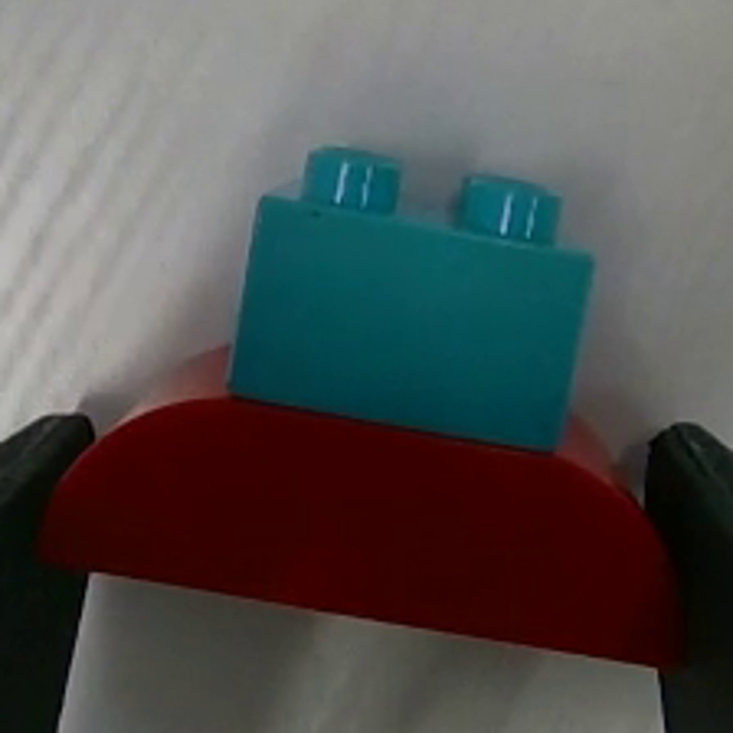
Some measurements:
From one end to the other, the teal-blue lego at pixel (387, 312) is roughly 30 millimeters.
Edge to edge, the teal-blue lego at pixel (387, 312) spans 20 millimeters.
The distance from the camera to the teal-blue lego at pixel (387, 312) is 116 millimeters.
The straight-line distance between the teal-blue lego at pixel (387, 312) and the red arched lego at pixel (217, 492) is 22 millimeters.
